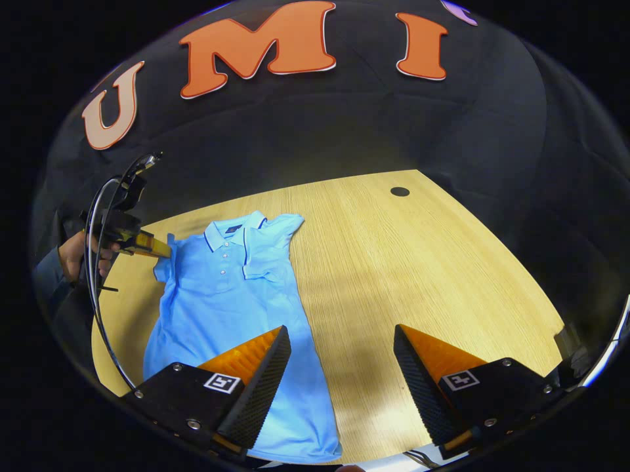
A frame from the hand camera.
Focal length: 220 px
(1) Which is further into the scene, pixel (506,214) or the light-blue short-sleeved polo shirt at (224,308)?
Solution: pixel (506,214)
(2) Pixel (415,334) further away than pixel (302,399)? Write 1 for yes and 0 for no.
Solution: 0
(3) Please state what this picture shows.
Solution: The picture shows a light blue polo shirt laid on a pale wooden table, with gripper jaws in the foreground and another gripper held by a hand at the left.
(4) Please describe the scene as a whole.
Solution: A light blue short-sleeved polo shirt lies on a pale wooden table, with one sleeve folded across its front. Two black and orange gripper jaws extend into the foreground, while a hand at the left holds another gripper next to the shirt. Behind the table is a dark backdrop bearing large orange and pale letters.
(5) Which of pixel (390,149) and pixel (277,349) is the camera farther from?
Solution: pixel (390,149)
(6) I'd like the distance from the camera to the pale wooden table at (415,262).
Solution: 322 millimeters
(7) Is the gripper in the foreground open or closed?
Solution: It is open.
